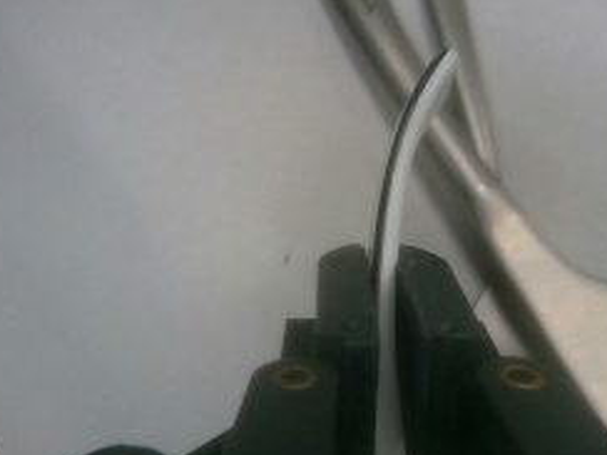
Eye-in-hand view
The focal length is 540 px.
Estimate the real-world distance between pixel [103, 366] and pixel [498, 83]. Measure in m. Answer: 0.136 m
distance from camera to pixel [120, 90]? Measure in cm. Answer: 17.2 cm
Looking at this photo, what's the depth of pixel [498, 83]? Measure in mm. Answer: 157 mm
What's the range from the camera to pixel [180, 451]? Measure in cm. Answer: 13.3 cm
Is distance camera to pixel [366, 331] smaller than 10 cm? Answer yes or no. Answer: Yes
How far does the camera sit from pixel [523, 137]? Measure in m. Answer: 0.150 m
